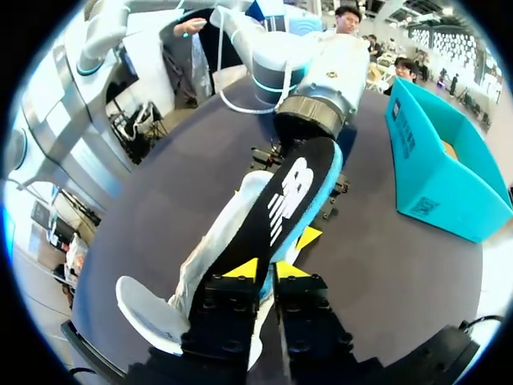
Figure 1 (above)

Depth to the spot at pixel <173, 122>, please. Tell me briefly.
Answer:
The spot at pixel <173, 122> sits 221.3 cm from the camera.
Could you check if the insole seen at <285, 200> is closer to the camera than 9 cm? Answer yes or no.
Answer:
No.
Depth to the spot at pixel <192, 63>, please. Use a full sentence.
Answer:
In camera coordinates, the spot at pixel <192, 63> has a depth of 171.9 cm.
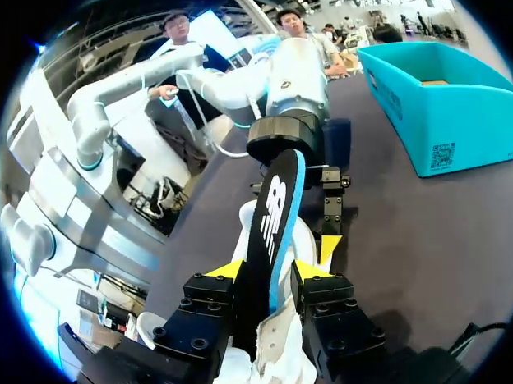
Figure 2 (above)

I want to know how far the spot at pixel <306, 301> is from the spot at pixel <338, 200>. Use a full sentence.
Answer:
The spot at pixel <306, 301> and the spot at pixel <338, 200> are 13.4 cm apart.
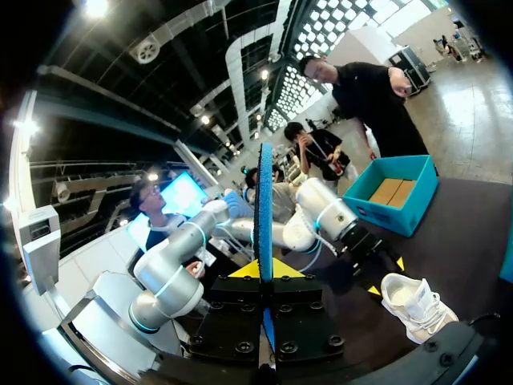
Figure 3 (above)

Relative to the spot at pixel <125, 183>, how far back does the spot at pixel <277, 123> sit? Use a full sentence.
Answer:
Along the depth axis, the spot at pixel <277, 123> lies beyond the spot at pixel <125, 183> by 255.5 cm.
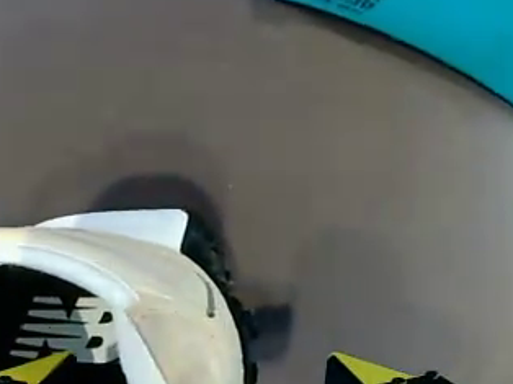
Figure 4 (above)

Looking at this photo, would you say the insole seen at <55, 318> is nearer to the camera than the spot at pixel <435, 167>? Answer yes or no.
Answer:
Yes.
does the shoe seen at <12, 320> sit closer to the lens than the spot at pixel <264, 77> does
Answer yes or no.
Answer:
Yes.
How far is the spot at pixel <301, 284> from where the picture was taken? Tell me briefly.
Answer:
The spot at pixel <301, 284> sits 18.4 cm from the camera.
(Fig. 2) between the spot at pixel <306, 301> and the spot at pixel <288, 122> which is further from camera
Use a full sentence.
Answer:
Measured from the camera, the farther of the spot at pixel <306, 301> and the spot at pixel <288, 122> is the spot at pixel <288, 122>.
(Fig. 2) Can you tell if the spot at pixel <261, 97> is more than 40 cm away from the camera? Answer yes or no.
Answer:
No.
